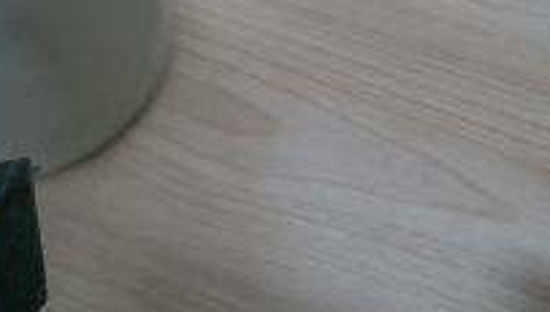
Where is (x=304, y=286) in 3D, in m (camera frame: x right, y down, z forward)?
(0.006, 0.028, 0.125)

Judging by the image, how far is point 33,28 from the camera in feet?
0.34

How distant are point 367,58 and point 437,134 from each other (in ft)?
0.09

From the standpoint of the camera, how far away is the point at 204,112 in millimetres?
145

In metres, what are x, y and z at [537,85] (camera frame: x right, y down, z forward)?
(0.062, -0.017, 0.139)

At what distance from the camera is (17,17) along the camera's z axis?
10.1cm

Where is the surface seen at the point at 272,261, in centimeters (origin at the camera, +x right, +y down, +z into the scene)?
(-0.1, 2.3, 12.8)

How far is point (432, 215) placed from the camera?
0.13 m

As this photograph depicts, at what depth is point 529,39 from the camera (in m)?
0.14

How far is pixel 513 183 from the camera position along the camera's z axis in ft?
0.42

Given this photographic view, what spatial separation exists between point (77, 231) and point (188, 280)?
2.9 cm

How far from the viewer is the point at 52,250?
0.442 ft

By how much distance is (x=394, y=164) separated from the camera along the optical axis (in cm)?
13.4

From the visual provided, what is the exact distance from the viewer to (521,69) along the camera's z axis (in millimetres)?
141

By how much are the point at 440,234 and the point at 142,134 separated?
2.90 inches

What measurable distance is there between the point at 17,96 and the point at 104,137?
2.6 cm

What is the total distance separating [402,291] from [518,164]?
3.9 centimetres

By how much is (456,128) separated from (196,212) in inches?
2.48
